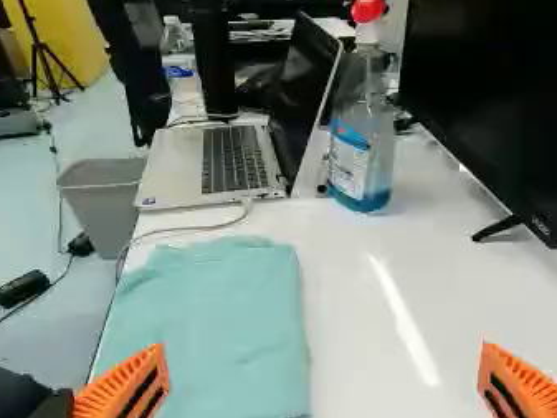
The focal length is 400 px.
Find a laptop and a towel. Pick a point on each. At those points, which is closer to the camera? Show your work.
Laptop: pixel (247, 159), depth: about 68.9 cm
Towel: pixel (218, 301), depth: about 41.7 cm
Depths: 41.7 < 68.9
Closer to the camera: towel
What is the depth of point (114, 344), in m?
0.374
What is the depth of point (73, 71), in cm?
353.2
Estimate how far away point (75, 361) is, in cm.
132.9
